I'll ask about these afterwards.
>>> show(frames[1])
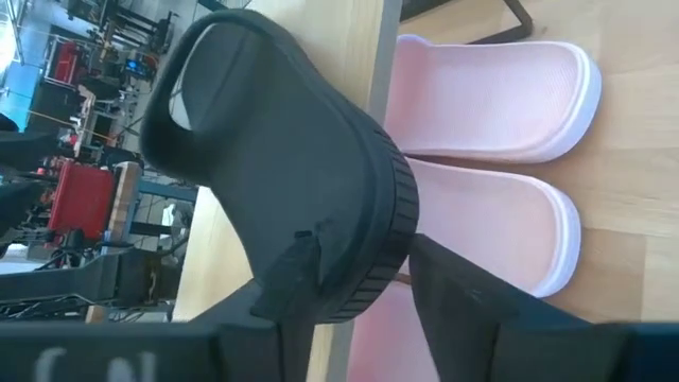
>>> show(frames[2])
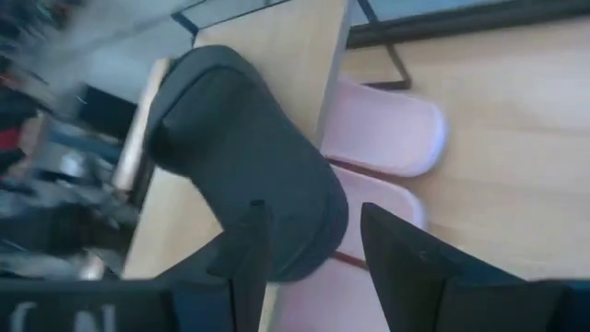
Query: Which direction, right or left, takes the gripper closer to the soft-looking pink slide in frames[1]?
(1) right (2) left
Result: 1
